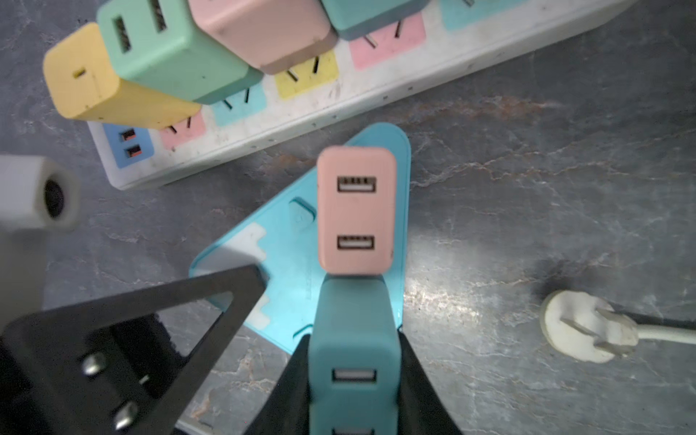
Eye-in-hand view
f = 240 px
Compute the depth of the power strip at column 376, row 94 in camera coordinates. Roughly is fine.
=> about 0.12 meters
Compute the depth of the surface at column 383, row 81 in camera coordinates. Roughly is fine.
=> about 0.12 meters
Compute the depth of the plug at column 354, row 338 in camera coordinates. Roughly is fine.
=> about 0.07 meters
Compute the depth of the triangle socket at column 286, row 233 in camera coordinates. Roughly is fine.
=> about 0.13 meters
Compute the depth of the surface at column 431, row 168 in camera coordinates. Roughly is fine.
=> about 0.15 meters
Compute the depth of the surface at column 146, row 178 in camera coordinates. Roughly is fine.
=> about 0.16 meters
